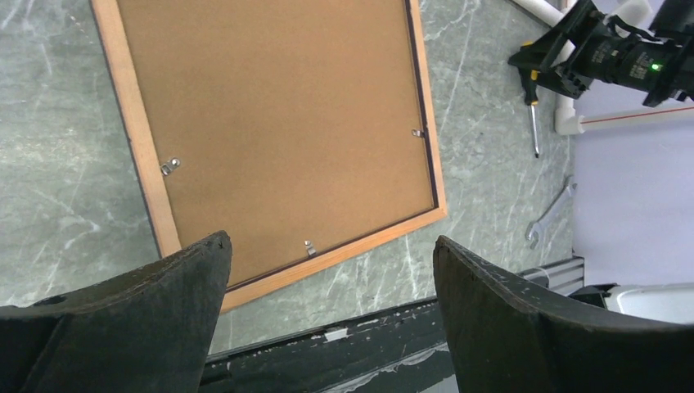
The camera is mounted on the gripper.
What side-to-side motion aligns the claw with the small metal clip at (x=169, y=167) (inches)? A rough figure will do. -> 5 inches left
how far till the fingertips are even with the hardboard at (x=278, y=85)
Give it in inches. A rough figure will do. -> 9 inches
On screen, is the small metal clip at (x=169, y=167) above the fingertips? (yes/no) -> yes
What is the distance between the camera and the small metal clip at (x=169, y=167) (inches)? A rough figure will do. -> 11 inches
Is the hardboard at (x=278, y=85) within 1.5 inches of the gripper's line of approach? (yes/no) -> no
